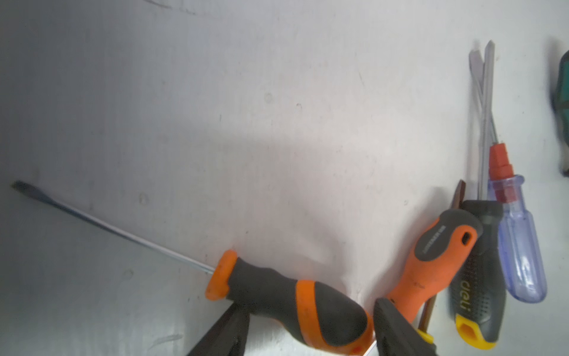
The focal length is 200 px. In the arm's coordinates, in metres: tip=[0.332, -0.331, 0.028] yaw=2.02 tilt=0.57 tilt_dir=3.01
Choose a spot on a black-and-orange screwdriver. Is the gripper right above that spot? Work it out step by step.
Black-and-orange screwdriver: at (270, 287)
Where the gripper would land: (299, 301)
Offset right in the image ≈ -0.014 m
Offset up in the image ≈ 0.011 m
Image right, in the arm's axes = (cos(yaw), sin(yaw)) = (cos(2.02), sin(2.02)) = (-0.434, 0.901)
Image up, in the arm's axes = (-sin(yaw), cos(yaw)) = (-0.901, -0.434)
Move = offset right * image right + offset up * image up = -0.014 * (-0.434, 0.901) + 0.011 * (-0.901, -0.434) = (-0.004, -0.017) m
Target = tip + move = (0.332, -0.331) + (-0.004, -0.017) = (0.328, -0.348) m
Distance to move = sqrt((-0.004)^2 + (-0.017)^2) = 0.017 m
Lined up (within 0.02 m)? 0.017 < 0.02, so yes
